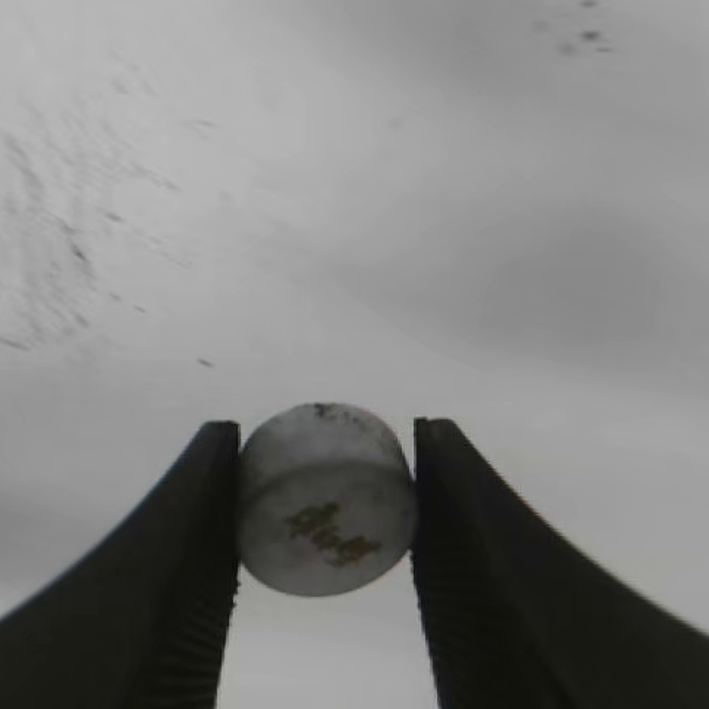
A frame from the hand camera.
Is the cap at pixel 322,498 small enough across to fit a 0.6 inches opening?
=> no
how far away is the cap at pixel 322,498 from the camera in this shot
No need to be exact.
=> 10 centimeters or so.
